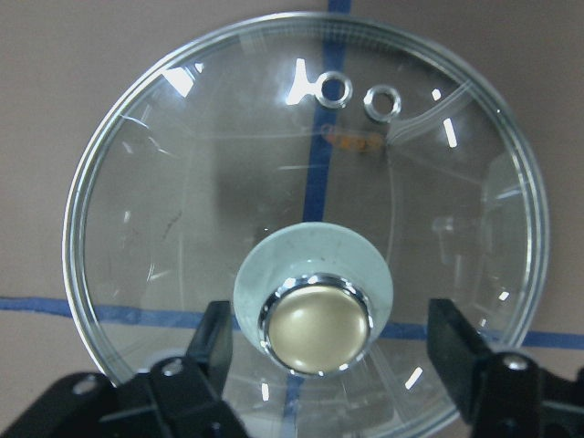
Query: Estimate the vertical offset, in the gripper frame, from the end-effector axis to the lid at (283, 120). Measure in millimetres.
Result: 74mm up.
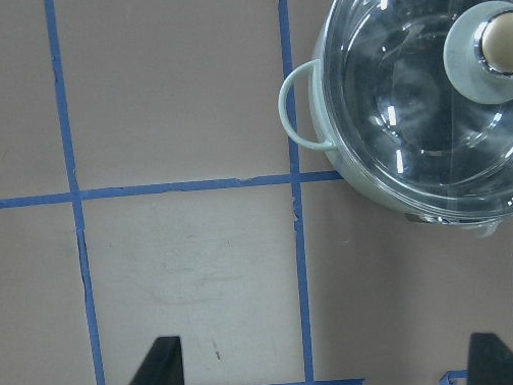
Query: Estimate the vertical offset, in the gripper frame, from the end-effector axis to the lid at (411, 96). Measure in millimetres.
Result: 103mm up.
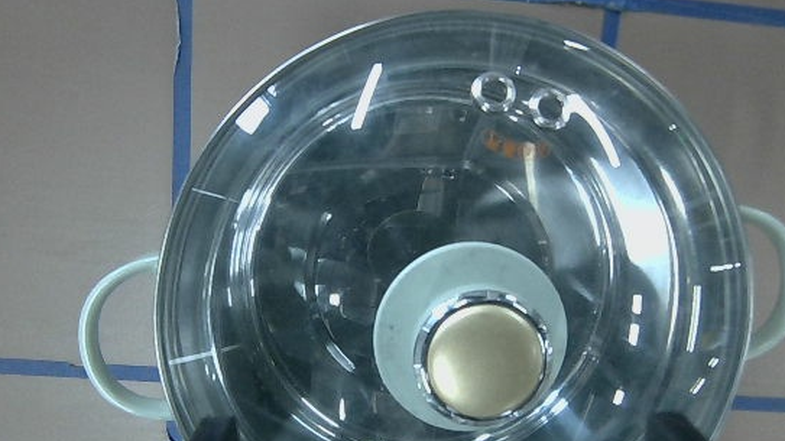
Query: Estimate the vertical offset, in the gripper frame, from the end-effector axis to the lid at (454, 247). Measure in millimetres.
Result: 30mm up.
